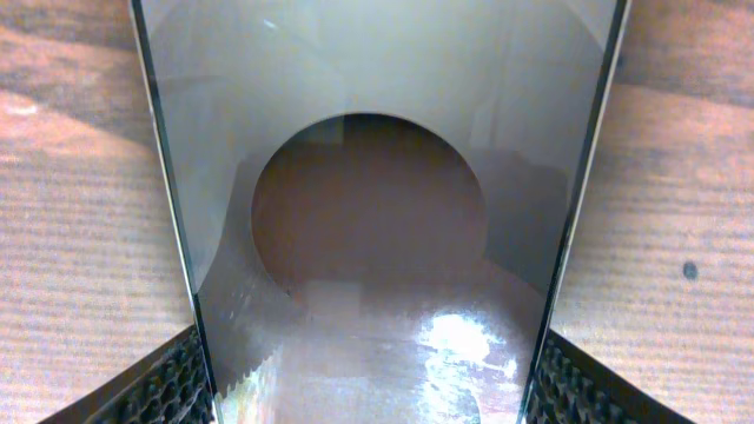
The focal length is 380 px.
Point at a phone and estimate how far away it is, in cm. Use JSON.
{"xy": [378, 125], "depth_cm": 7.4}
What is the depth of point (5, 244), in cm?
8.9
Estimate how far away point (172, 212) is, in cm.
8.4
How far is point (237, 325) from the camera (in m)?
0.090
